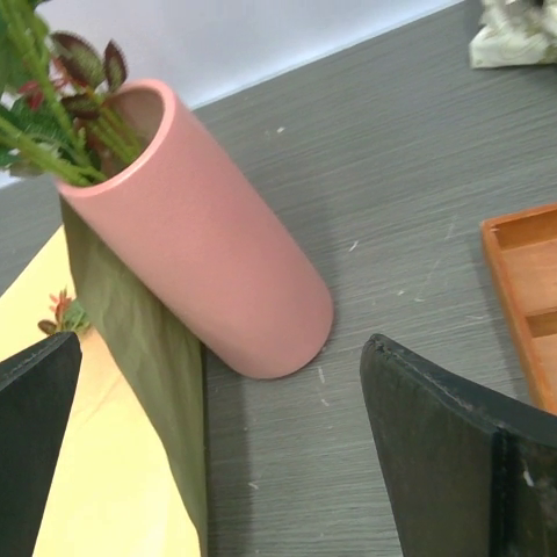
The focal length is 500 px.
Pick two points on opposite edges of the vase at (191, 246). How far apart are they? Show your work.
Actual span ≈ 9.8 cm
Endpoints: (147, 286), (254, 190)
Apparent span = sqrt((254 - 147)^2 + (286 - 190)^2) = 144 px
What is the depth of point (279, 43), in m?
0.674
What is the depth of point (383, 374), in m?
0.129
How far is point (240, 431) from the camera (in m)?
0.464
